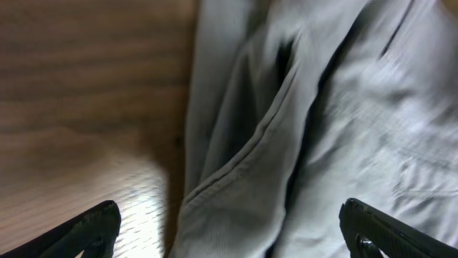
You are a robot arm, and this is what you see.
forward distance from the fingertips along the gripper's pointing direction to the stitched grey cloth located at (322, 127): 3.8 inches
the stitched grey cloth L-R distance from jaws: 2.9 inches right
